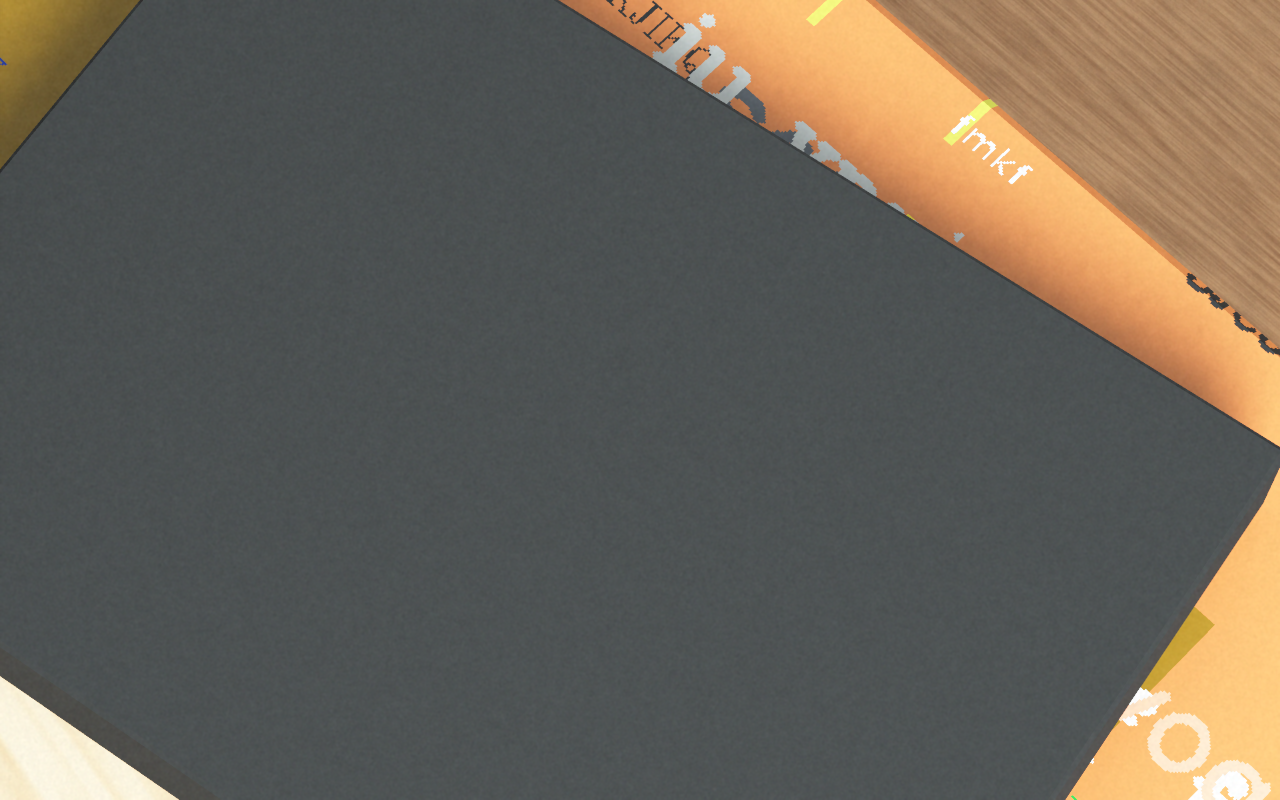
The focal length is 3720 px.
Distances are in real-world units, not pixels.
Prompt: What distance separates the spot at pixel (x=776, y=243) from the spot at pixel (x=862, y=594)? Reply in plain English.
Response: The direct distance between the spot at pixel (x=776, y=243) and the spot at pixel (x=862, y=594) works out to 6.1 cm.

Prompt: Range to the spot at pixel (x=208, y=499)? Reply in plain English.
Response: From the look of it, the spot at pixel (x=208, y=499) is 58.3 cm from the camera.

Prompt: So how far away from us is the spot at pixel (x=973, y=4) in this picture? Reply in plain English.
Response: The distance from the camera to the spot at pixel (x=973, y=4) is 144.7 cm.

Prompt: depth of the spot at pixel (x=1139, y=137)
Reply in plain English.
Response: The distance from the camera to the spot at pixel (x=1139, y=137) is 142.6 cm.

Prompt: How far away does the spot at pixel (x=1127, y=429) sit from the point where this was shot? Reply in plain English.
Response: Along the camera's viewing axis, the spot at pixel (x=1127, y=429) is 58.7 cm out.

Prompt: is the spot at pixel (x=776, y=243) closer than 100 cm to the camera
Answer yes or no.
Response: Yes

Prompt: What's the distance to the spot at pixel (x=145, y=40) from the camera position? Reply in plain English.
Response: Seen from the camera, the spot at pixel (x=145, y=40) lies at a depth of 61.2 cm.

